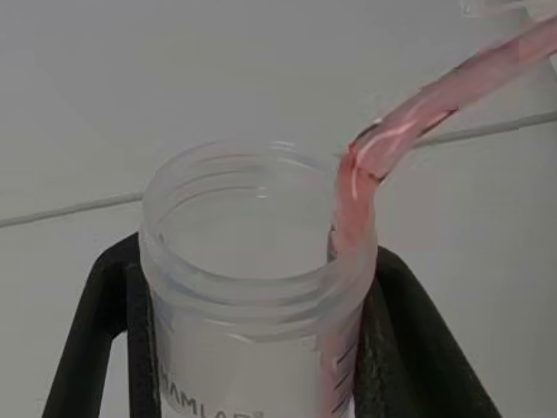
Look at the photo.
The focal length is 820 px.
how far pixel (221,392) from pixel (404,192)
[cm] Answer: Roughly 31.6 centimetres in a straight line.
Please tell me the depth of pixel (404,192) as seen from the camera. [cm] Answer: The depth is 42.1 centimetres.
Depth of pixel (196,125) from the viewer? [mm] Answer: About 439 millimetres.
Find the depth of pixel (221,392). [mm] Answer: 114 millimetres.
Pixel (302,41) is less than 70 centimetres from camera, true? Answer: yes
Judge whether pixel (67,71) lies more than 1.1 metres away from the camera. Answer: no
